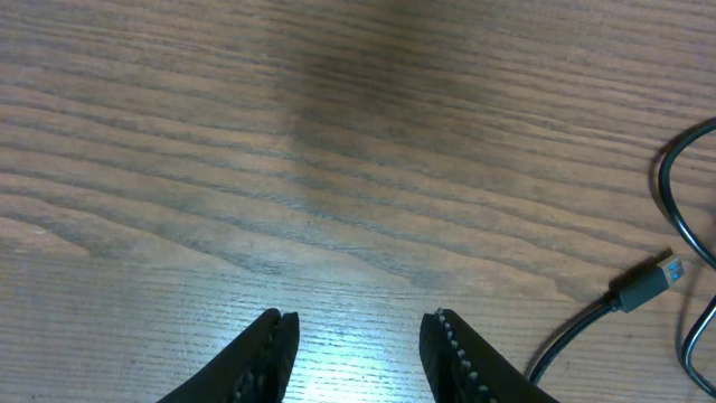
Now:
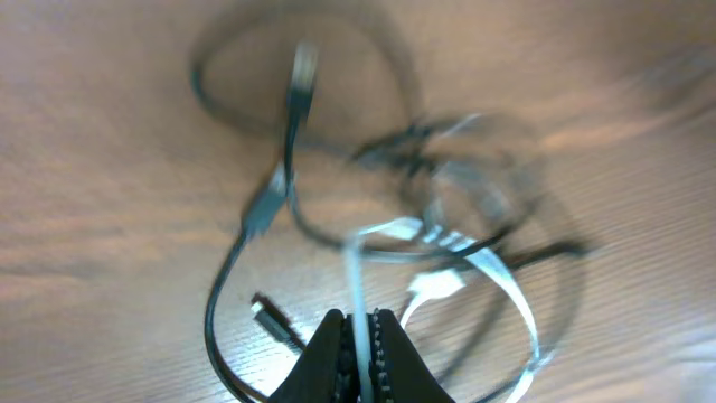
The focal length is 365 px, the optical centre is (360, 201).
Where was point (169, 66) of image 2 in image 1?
[570, 93]
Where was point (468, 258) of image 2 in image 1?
out of view
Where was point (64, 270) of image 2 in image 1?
[401, 270]
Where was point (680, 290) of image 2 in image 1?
out of view
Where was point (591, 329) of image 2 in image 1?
out of view
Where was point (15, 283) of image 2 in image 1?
[357, 267]
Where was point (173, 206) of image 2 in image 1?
[520, 243]
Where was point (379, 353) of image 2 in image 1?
on the gripper
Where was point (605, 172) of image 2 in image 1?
out of view
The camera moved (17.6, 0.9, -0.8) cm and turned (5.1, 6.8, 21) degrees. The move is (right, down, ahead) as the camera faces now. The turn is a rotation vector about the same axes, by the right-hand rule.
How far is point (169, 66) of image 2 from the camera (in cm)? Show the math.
In image 1: (570, 93)
Lens distortion: small
Without the rotation = (570, 93) rotated by (-5.1, -6.8, -21) degrees = (470, 77)
Parallax in x = 470 - 169 = 301 px
Pixels from centre = 470 - 360 = 110 px
Depth = (focal length · move right - pixels from centre · move ahead) / parallax = (365 · 17.6 - 110 · (-0.8)) / 301 = (6424 - (-88)) / 301 = 6512 / 301 = 21.6 cm
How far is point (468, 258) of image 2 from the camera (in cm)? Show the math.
In image 1: out of view, so can't triangulate
Depth ≈ 24.4 cm
